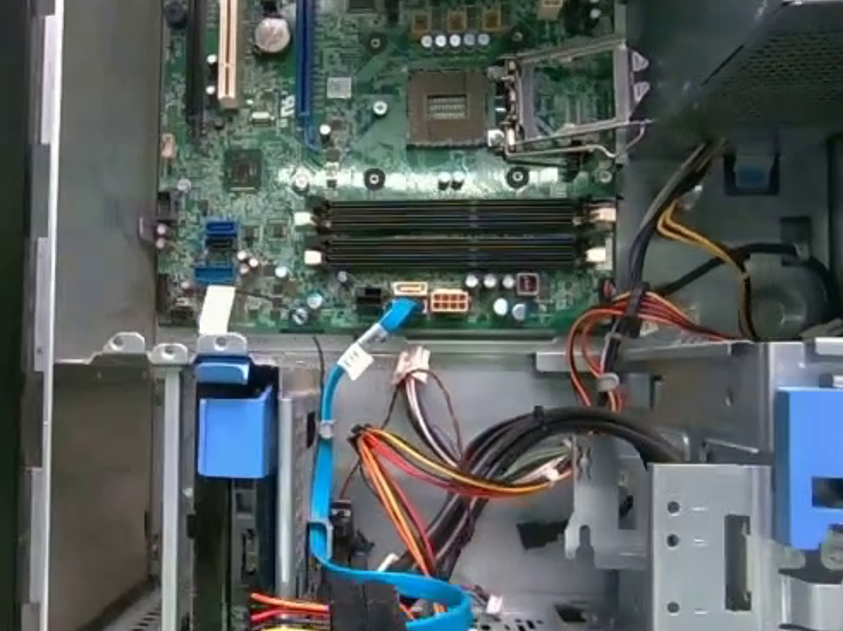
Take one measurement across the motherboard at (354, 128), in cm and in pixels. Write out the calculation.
Actual size ~ 24.2 cm
Opposite edges: (163, 127), (622, 130)
Apparent size = sqrt((622 - 163)**2 + (130 - 127)**2) = 459 px
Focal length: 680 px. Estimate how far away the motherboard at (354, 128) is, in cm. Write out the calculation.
Distance = focal length * actual size / apparent size = 680 * 24.2 / 459 = 35.9 cm
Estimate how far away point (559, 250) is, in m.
0.347
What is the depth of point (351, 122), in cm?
36.8
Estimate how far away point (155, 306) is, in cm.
37.9
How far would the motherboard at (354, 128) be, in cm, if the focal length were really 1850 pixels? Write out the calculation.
Distance = focal length * actual size / apparent size = 1850 * 24.2 / 459 = 97.5 cm
